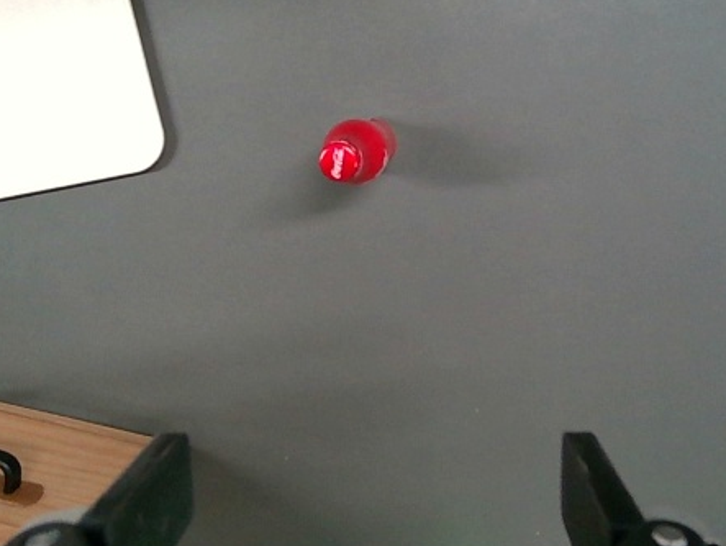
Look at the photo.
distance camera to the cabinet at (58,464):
64.1 cm.
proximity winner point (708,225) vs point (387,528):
Point (708,225).
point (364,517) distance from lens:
70.9 cm.
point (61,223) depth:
66.0 cm.
